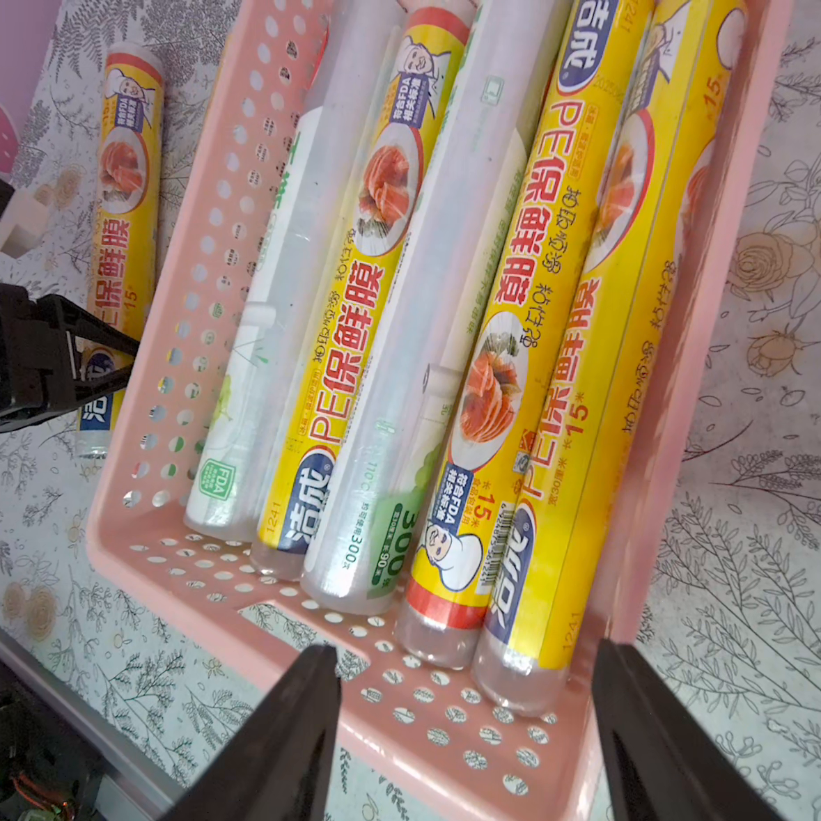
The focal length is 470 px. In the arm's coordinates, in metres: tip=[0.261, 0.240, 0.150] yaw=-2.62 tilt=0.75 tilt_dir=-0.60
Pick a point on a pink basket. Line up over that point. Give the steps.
Pink basket: at (500, 770)
Going straight down, the gripper lands at: (558, 597)
Offset right in the image ≈ -0.018 m
Offset up in the image ≈ -0.051 m
Image right, in the arm's axes = (cos(yaw), sin(yaw)) = (cos(-2.62), sin(-2.62)) = (-0.867, -0.498)
Image up, in the arm's axes = (-sin(yaw), cos(yaw)) = (0.498, -0.867)
Move = offset right × image right + offset up × image up = -0.018 × (-0.867, -0.498) + (-0.051) × (0.498, -0.867) = (-0.010, 0.053) m
Target = tip + move = (0.261, 0.240) + (-0.010, 0.053) = (0.251, 0.293) m
Length of the move = √((-0.010)² + 0.053²) = 0.054 m
Lined up before moving (within 0.02 m)? 0.054 ≥ 0.02, so no
